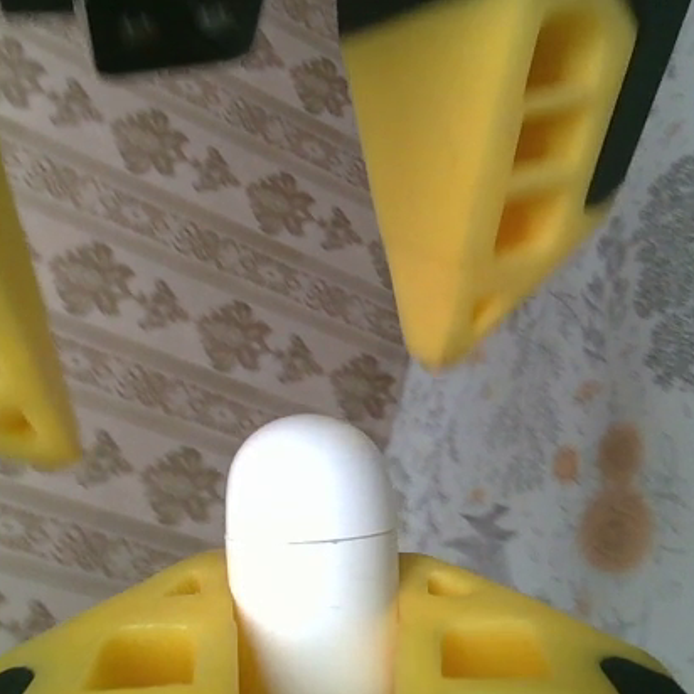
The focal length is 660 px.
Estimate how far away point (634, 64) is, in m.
0.083
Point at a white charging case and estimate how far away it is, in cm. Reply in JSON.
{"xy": [310, 587], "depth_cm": 7.0}
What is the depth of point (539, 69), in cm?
8.6
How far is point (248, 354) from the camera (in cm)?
60.7
